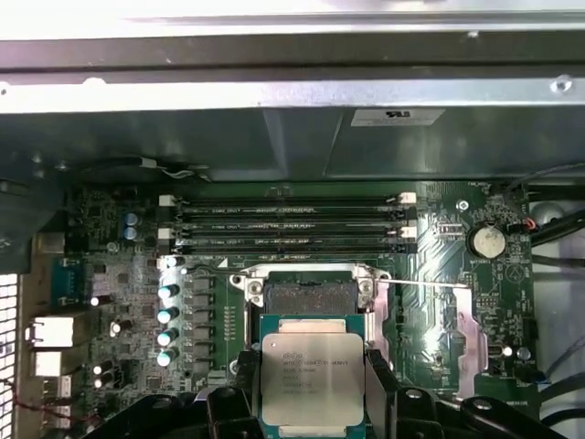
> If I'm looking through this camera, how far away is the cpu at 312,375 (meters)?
The cpu at 312,375 sits about 0.150 meters away.
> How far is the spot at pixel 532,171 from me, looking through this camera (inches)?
Somewhere near 8.5 inches.
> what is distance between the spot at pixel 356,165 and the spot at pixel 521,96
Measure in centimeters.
12.0 centimeters or so.
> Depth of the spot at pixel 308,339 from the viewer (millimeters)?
It's 153 millimeters away.
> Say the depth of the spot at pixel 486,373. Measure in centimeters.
Looks like 22.7 centimeters.
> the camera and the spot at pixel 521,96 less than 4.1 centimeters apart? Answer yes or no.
No
